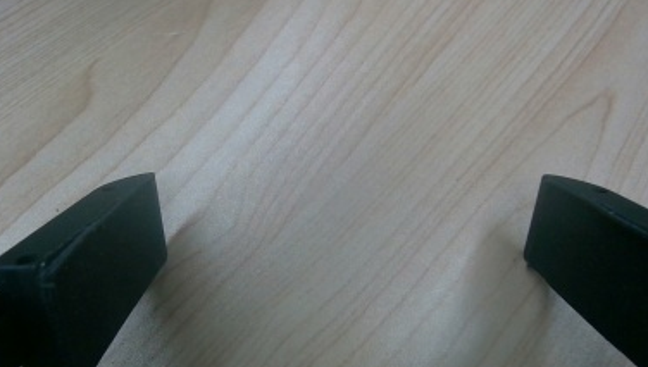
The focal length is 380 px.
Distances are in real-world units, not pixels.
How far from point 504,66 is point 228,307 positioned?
0.15 m

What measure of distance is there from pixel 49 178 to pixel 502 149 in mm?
175

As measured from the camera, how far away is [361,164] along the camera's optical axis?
0.15m

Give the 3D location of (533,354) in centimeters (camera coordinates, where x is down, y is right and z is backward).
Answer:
(5.8, 7.1, -12.8)

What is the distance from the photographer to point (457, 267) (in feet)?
0.44

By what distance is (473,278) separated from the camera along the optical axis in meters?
0.13

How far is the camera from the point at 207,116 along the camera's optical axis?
15.4 centimetres

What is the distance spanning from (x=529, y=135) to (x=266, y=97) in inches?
4.30

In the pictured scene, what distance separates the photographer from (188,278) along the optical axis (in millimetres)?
129

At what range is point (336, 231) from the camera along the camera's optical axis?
0.466 feet

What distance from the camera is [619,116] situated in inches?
6.40

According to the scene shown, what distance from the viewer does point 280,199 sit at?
5.71 inches

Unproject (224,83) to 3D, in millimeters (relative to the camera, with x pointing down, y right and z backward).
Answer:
(-43, -42, -158)

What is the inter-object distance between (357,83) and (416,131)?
1.28 inches

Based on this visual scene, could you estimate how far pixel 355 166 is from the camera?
0.15m

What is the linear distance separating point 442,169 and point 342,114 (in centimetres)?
4.6

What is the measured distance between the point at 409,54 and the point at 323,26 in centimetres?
4.1

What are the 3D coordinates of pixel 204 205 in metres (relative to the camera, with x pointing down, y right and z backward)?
(0.008, -0.044, -0.137)
